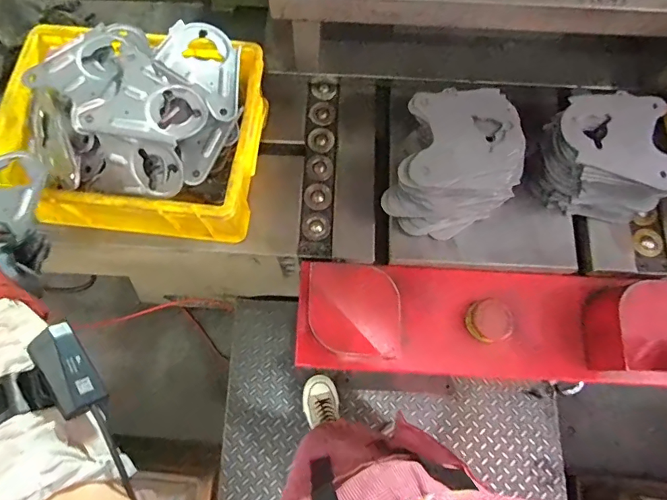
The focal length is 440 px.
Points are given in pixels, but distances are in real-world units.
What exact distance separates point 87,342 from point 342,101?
1441 millimetres

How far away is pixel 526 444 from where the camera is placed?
54.74 inches

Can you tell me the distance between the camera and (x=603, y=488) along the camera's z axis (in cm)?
149.9

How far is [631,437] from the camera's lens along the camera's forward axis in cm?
177.1

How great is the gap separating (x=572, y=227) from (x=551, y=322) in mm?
150

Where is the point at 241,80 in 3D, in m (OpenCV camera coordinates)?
(-0.126, -0.230, 0.594)

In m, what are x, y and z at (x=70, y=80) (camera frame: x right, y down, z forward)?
(-0.339, -0.219, 0.554)

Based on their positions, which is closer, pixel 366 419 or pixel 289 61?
pixel 289 61

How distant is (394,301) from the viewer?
0.591 meters

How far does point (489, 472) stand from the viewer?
1343 mm

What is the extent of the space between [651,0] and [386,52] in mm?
408

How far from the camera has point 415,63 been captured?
86.5cm

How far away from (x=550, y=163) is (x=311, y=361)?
0.447m

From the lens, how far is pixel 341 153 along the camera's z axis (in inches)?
28.59

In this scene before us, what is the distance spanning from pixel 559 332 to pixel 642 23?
0.450m

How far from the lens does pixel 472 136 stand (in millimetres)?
588

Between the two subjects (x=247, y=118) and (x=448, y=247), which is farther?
(x=448, y=247)

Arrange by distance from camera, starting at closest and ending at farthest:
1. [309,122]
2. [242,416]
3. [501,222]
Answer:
1. [501,222]
2. [309,122]
3. [242,416]

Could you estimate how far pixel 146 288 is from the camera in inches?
61.35

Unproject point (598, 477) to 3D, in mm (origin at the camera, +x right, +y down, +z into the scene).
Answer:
(884, 762, 1519)

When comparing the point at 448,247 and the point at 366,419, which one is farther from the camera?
the point at 366,419

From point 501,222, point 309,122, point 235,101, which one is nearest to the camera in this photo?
point 235,101

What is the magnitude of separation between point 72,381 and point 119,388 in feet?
4.978
